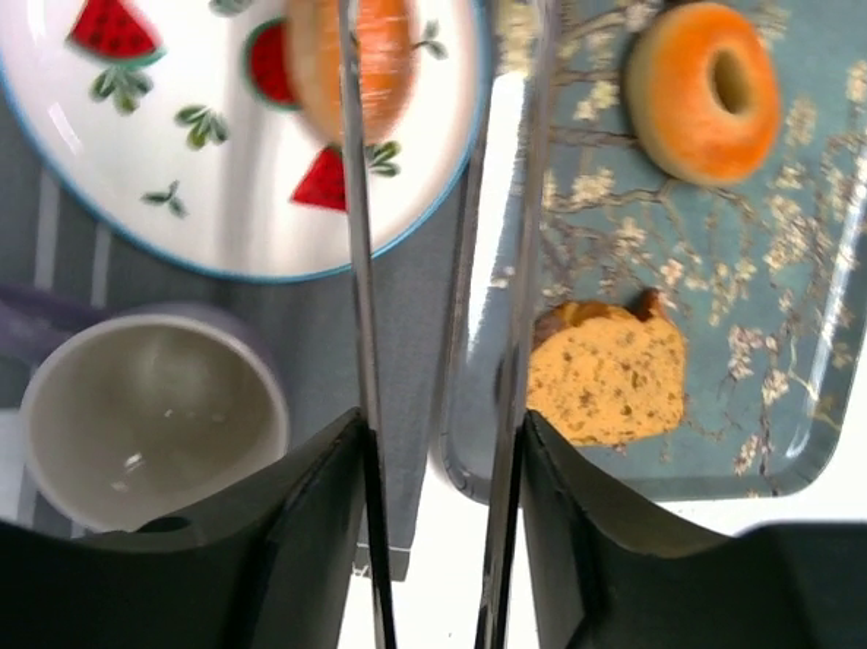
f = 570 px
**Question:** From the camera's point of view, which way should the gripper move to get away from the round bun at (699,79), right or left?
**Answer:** left

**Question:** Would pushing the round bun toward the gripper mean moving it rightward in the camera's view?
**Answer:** no

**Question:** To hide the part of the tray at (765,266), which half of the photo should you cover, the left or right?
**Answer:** right

